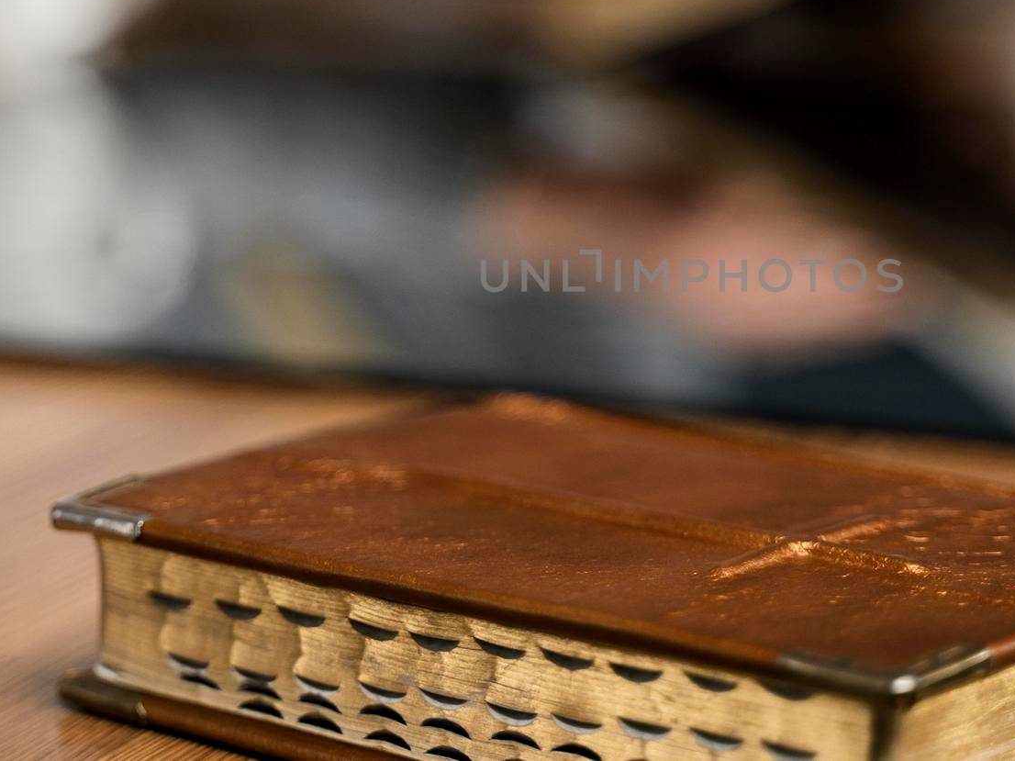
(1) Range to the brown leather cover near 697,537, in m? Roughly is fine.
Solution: Roughly 0.40 metres from the viewpoint.
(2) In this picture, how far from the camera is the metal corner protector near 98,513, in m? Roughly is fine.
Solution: Approximately 0.42 metres.
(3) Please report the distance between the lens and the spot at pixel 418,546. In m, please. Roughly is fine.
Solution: Estimated at 0.40 metres.
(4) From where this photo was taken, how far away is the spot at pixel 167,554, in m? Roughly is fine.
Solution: Close to 0.42 metres.
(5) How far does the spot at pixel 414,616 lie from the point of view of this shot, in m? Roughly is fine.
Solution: Its depth is about 0.40 metres.
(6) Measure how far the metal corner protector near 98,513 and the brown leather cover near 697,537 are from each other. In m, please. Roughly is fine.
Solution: ~0.10 metres
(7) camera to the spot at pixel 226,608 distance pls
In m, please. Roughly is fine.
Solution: 0.41 metres.
